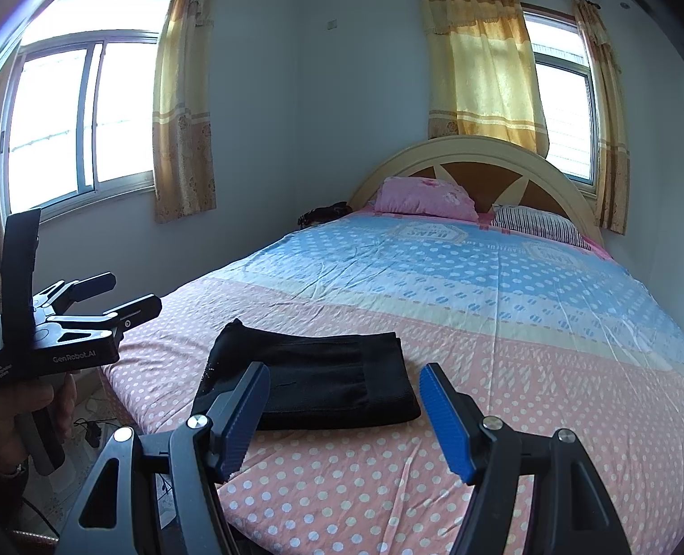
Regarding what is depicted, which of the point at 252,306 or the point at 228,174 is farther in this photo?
the point at 228,174

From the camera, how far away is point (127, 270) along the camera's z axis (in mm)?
1088

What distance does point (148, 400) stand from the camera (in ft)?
1.012

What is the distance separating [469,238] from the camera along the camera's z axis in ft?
3.562

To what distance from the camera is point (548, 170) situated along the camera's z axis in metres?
1.336

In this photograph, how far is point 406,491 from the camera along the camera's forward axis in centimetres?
20.8

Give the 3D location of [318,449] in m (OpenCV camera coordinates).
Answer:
(-0.027, 0.189, 0.261)

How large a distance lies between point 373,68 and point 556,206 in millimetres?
1642

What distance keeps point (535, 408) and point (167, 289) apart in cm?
162.3

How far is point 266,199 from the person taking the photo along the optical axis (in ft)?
6.376

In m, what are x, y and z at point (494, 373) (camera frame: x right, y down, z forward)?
(0.233, 0.144, 0.357)

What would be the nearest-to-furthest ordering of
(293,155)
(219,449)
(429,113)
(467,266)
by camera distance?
1. (219,449)
2. (467,266)
3. (429,113)
4. (293,155)

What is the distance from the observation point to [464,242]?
1018 millimetres

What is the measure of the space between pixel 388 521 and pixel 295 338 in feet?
0.933

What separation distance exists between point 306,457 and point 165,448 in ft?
0.781

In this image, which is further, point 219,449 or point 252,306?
point 252,306

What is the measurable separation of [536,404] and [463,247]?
0.766 meters

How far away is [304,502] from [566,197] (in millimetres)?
2043

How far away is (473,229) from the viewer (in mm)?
1207

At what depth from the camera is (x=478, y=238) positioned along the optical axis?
3.559 feet

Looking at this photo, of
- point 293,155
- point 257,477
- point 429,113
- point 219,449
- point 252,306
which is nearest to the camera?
point 219,449

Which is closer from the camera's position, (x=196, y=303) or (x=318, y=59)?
(x=196, y=303)

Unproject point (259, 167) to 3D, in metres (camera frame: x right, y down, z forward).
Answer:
(-0.589, -0.798, 1.811)
